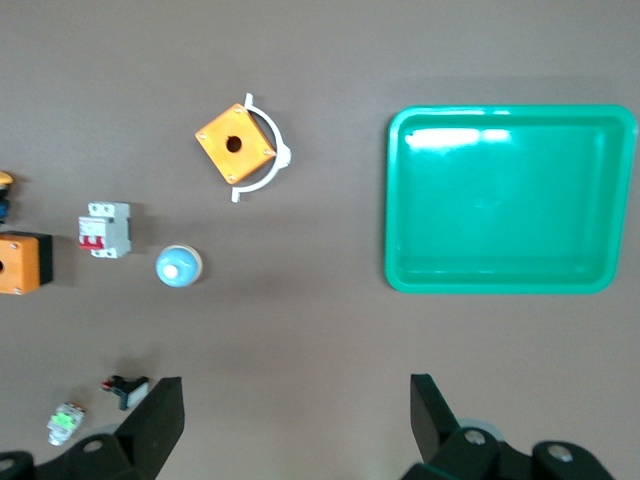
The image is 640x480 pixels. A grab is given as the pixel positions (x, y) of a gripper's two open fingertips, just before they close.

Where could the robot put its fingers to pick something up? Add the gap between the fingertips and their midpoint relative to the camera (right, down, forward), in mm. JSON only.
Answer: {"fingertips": [[98, 199], [112, 260]], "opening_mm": 90, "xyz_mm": [-311, -16, 550]}

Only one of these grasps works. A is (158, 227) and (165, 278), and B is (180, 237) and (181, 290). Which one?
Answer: B

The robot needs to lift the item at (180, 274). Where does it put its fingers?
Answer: [[166, 241], [197, 286]]

